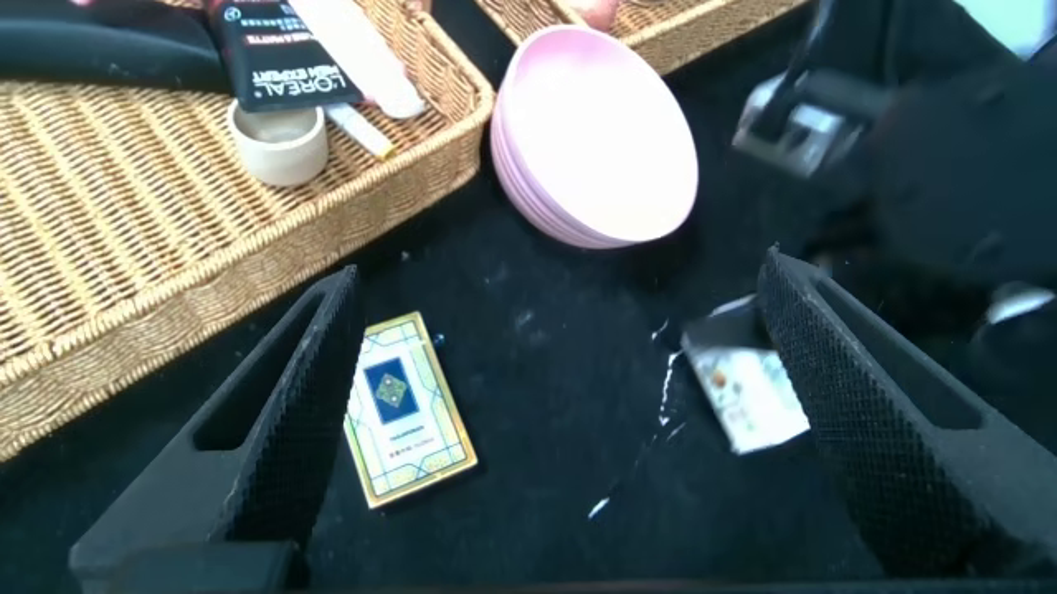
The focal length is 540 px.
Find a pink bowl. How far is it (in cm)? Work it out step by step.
Position in the image: (592, 122)
Edges: (516, 57), (680, 221)
Size in pixels = sqrt((680 - 516)**2 + (221 - 57)**2) = 232 px
Actual size ~ 14.6 cm
Depth = focal length * actual size / size in pixels = 540 * 14.6 / 232 = 34.0 cm
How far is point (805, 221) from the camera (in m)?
0.437
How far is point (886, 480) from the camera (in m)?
0.083
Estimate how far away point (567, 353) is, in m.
0.351
